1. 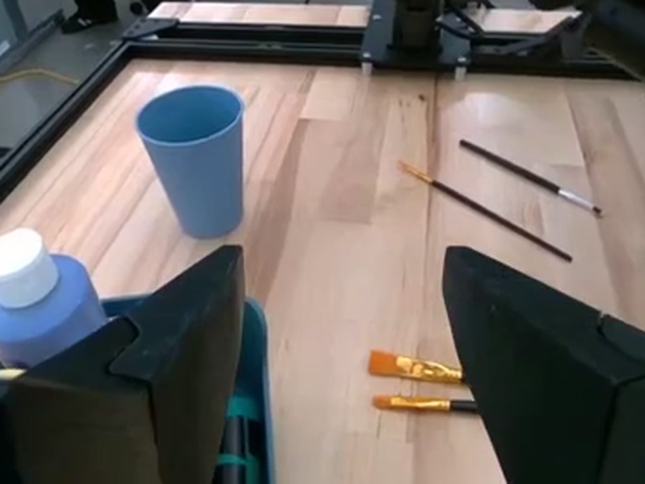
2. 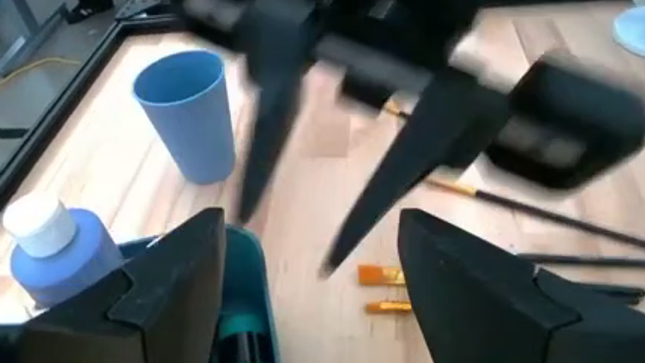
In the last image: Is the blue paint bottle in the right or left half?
left
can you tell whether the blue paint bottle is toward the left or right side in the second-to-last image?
left
